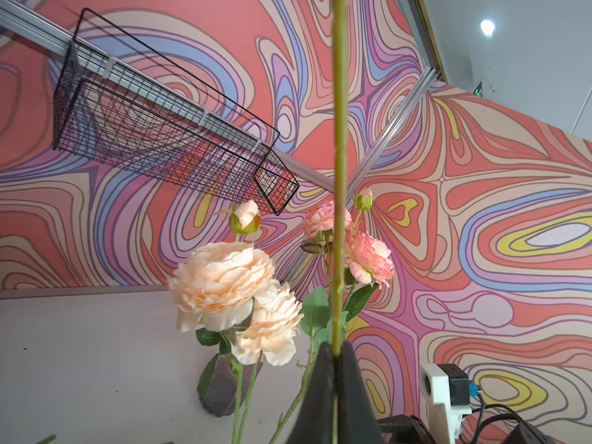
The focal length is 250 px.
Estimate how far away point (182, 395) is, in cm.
51.5
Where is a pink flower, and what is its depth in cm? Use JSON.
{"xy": [368, 262], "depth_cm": 29.0}
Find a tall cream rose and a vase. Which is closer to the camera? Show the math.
Tall cream rose: at (226, 271), depth ≈ 18.7 cm
Vase: at (216, 382), depth ≈ 51.1 cm
Compare the depths: 18.7 < 51.1
Answer: tall cream rose
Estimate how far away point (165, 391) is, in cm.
50.2
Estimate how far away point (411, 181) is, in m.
0.856
